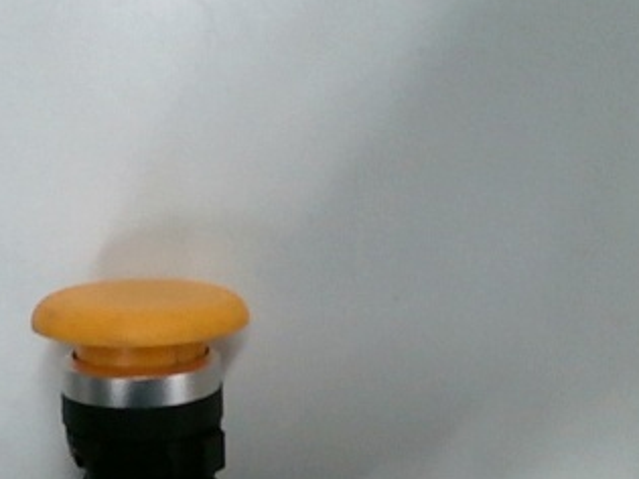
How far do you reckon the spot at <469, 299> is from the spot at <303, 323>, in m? 0.036 m
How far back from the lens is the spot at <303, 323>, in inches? 6.7 in
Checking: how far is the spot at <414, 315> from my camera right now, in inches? 6.8 in
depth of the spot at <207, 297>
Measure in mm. 140 mm
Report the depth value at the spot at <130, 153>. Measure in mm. 160 mm
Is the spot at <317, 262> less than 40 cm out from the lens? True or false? true
